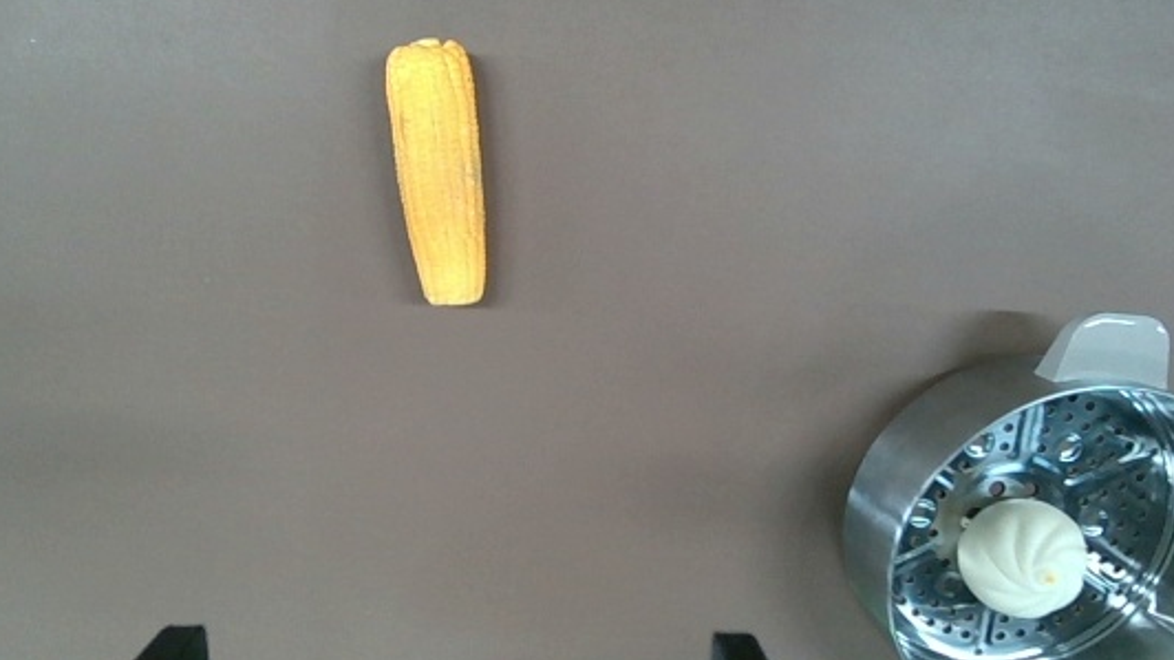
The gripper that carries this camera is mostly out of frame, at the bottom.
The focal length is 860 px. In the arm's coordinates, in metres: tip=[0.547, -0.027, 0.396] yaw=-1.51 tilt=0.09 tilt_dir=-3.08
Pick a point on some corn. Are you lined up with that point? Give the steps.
Corn: at (427, 71)
Where the gripper would land: (501, 310)
Error right in the picture ≈ -0.039 m
Error up in the picture ≈ 0.145 m
Picture right, in the arm's axes = (cos(yaw), sin(yaw)) = (cos(-1.51), sin(-1.51)) = (0.061, -0.998)
Picture up, in the arm's axes = (-sin(yaw), cos(yaw)) = (0.998, 0.061)
Move = error right × picture right + error up × picture up = -0.039 × (0.061, -0.998) + 0.145 × (0.998, 0.061) = (0.142, 0.048) m
Goal = tip + move = (0.547, -0.027) + (0.142, 0.048) = (0.689, 0.021) m
Distance to move = √(0.142² + 0.048²) = 0.150 m
Lined up (within 0.02 m)? 0.150 ≥ 0.02, so no
